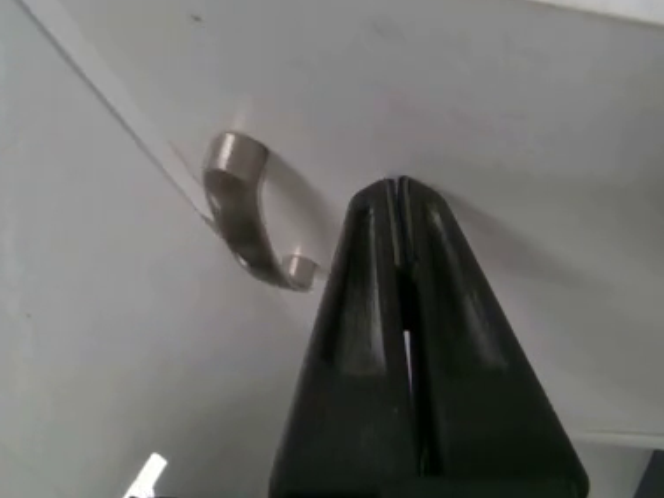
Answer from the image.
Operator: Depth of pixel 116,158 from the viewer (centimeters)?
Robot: I'd estimate 115.9 cm.
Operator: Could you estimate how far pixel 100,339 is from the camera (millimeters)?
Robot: Approximately 1026 mm.
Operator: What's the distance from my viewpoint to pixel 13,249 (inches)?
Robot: 43.8 in from the camera.
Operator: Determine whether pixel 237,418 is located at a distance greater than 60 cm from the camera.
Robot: yes
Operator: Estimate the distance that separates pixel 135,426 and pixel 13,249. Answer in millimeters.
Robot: About 432 mm, straight-line.
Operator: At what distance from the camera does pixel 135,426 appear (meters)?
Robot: Looks like 0.969 m.
